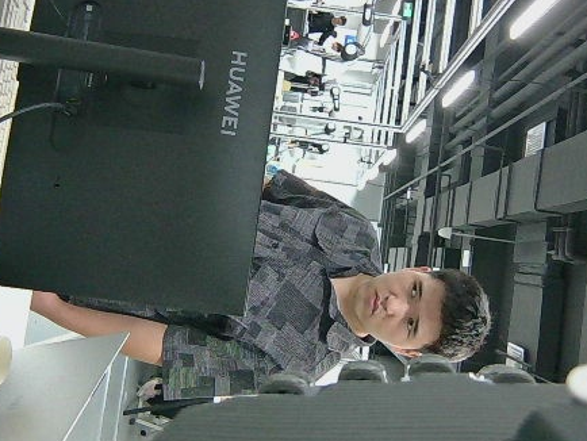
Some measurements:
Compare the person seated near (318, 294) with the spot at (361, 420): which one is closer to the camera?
spot at (361, 420)
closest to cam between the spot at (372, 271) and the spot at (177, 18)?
spot at (177, 18)
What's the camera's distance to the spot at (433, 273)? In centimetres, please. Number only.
113.6
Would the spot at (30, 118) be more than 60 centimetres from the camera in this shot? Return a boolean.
true
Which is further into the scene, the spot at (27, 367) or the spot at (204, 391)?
spot at (204, 391)
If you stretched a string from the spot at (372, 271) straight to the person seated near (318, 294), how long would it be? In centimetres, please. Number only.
12.5
